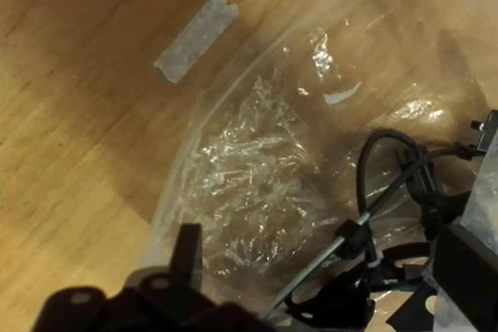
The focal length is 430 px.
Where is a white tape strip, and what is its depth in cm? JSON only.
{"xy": [215, 16], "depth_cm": 19.0}
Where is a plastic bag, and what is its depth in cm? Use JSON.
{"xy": [401, 60], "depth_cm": 22.3}
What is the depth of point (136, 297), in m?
0.112
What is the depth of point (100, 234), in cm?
22.5
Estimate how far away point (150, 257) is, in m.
0.238
